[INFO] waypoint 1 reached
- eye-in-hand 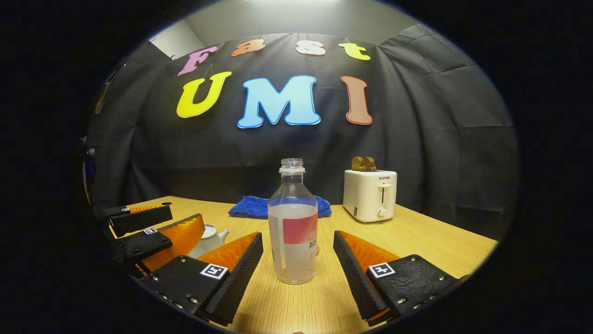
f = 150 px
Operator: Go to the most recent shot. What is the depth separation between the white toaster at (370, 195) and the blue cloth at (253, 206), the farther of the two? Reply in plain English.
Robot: Around 0.13 m, I think.
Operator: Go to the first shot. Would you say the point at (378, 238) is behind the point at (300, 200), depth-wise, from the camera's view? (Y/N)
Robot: Y
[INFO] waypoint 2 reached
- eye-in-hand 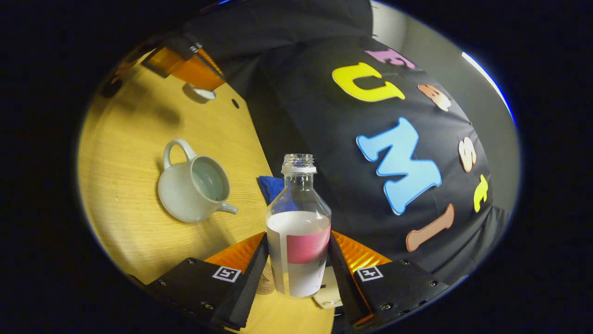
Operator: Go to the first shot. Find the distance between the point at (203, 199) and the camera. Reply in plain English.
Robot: 0.62 m.
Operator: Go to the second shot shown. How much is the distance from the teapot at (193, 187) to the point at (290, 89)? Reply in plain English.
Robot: ~0.68 m
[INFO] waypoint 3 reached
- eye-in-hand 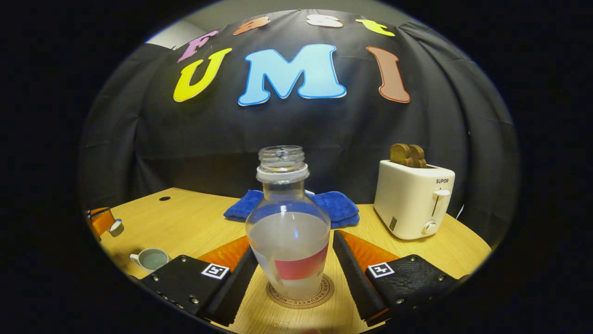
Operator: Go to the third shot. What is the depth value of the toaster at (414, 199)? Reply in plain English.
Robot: Its depth is about 0.19 m.
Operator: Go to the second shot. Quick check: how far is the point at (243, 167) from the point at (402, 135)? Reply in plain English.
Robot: I get 0.61 m.
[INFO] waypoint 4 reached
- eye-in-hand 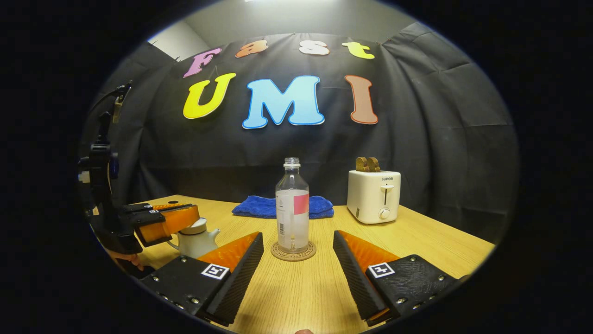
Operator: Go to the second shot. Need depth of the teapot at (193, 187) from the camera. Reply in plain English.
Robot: It's 0.12 m away.
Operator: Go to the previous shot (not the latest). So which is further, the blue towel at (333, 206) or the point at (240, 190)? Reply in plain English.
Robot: The point at (240, 190) is the more distant one.
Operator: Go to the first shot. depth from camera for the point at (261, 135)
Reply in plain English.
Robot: The camera is 0.59 m from the point at (261, 135).
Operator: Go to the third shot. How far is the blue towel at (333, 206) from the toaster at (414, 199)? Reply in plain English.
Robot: Best guess: 0.20 m.
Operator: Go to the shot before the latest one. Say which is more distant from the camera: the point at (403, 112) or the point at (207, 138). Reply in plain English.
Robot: The point at (207, 138) is further away.
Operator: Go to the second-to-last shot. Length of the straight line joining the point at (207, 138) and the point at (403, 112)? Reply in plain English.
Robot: The distance is about 0.72 m.
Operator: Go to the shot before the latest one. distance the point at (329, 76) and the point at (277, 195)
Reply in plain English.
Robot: About 0.48 m.
